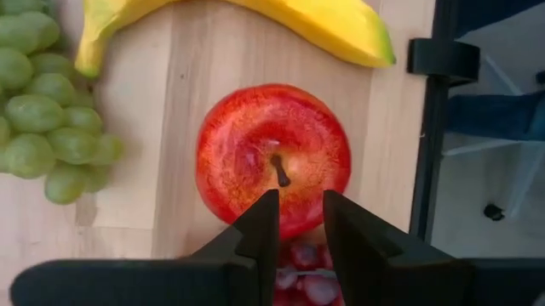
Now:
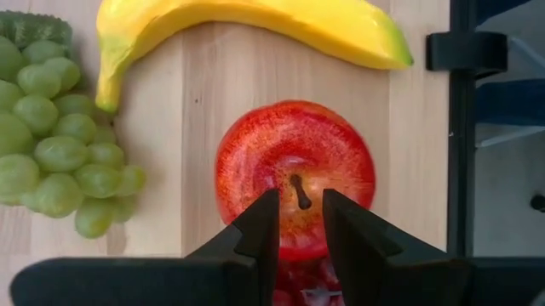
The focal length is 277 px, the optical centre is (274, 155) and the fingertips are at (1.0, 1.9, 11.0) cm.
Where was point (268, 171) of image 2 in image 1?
[251, 148]
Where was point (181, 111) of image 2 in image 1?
[165, 84]
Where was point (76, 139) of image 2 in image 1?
[52, 100]
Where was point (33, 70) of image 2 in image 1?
[9, 20]
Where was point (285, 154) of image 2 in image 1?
[269, 134]
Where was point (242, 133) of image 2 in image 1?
[228, 110]
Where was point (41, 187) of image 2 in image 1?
[10, 146]
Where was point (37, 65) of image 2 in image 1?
[13, 16]
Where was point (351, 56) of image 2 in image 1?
[338, 49]
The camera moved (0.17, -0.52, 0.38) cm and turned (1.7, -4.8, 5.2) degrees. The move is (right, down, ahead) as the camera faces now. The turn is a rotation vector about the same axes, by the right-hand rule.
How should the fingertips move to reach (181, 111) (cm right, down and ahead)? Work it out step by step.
Match in image 1: (165, 84)
Lens distortion: small
Without the rotation = (165, 84) rotated by (-1.7, 4.8, -5.2) degrees = (186, 103)
Disparity in y = 103 - 111 = -8 px, too small to triangulate
Depth ~ 17.9 cm
Right of the camera = (x - centre x) * depth / focal length = (181 - 274) * 17.9 / 277 = -6.0 cm
Down from the camera = (y - centre y) * depth / focal length = (111 - 155) * 17.9 / 277 = -2.8 cm
From the fingertips = (right, down, depth) - fingertips = (-6.0, -2.8, 17.9) - (1.0, 1.9, 11.0) = (-7.0, -4.7, 6.9) cm
Would the fingertips close on that exact spot? no
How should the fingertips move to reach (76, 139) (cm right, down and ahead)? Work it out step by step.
Match in image 1: (52, 100)
Lens distortion: small
Without the rotation = (52, 100) rotated by (-1.7, 4.8, -5.2) degrees = (85, 130)
Disparity in x = 85 - 76 = 9 px, too small to triangulate
Depth ~ 13.5 cm
Right of the camera ~ -9.8 cm
Down from the camera ~ -0.8 cm
From the fingertips = (right, down, depth) - fingertips = (-9.8, -0.8, 13.5) - (1.0, 1.9, 11.0) = (-10.8, -2.7, 2.5) cm
Would the fingertips close on that exact spot? no
